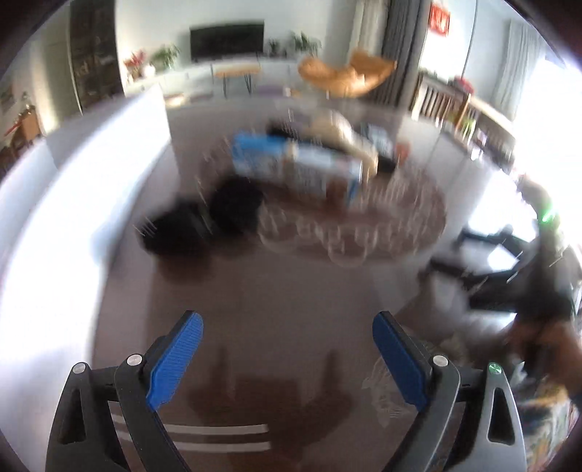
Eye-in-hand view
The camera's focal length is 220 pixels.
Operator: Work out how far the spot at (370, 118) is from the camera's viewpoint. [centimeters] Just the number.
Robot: 45.3
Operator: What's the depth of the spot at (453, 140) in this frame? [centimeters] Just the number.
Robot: 49.7
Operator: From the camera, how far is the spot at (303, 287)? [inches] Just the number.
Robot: 7.3
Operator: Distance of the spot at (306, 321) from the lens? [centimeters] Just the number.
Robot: 16.9
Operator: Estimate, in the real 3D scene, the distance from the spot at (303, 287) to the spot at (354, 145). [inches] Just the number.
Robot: 7.4
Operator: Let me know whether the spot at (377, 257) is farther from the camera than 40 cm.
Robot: No.
